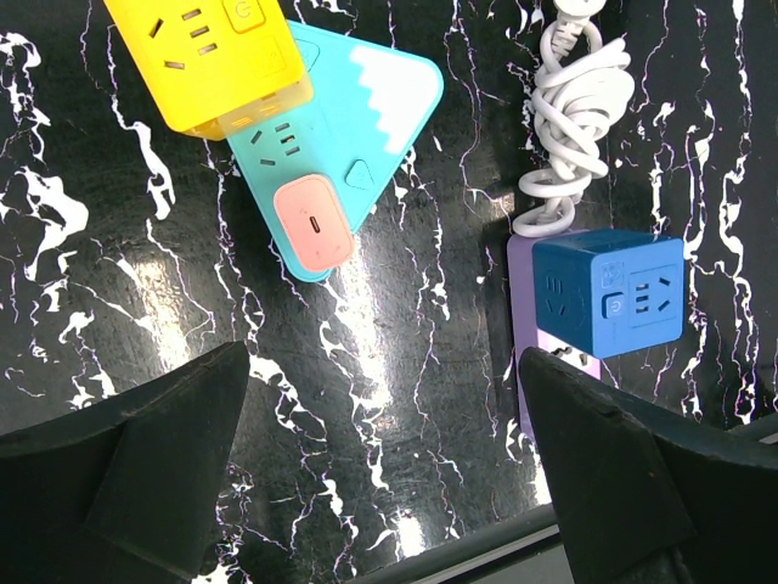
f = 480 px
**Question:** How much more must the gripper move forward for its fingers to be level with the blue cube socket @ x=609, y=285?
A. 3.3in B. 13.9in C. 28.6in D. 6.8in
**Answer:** A. 3.3in

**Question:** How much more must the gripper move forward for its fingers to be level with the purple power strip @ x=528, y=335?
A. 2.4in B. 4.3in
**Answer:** B. 4.3in

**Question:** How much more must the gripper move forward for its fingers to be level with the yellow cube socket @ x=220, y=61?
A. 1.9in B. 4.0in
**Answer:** B. 4.0in

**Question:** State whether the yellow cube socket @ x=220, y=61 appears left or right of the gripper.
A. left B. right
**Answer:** A. left

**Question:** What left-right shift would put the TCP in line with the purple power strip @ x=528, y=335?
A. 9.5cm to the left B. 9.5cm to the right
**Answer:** B. 9.5cm to the right

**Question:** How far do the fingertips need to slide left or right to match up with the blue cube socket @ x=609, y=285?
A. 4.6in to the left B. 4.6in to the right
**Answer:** B. 4.6in to the right

